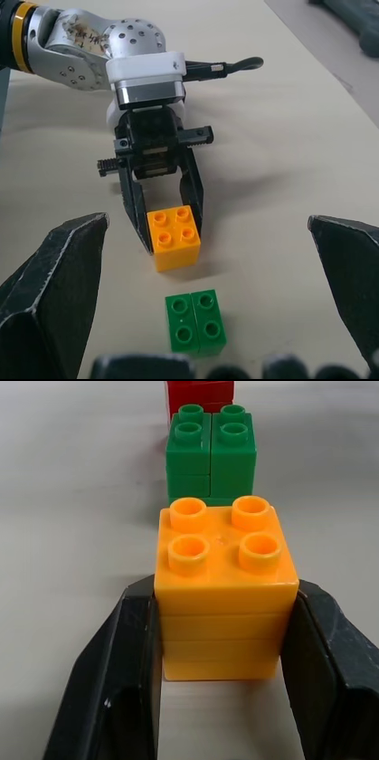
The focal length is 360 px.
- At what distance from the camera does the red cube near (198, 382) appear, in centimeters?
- 15.9 centimeters
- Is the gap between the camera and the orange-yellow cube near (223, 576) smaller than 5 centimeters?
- no
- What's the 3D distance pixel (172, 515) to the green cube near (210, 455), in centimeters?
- 2.6 centimeters
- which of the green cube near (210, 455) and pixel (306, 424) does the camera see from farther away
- pixel (306, 424)
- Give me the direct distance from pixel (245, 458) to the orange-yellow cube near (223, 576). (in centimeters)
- 4.7 centimeters
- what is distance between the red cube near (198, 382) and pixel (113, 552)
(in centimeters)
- 8.9 centimeters
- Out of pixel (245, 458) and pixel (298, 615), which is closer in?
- pixel (298, 615)
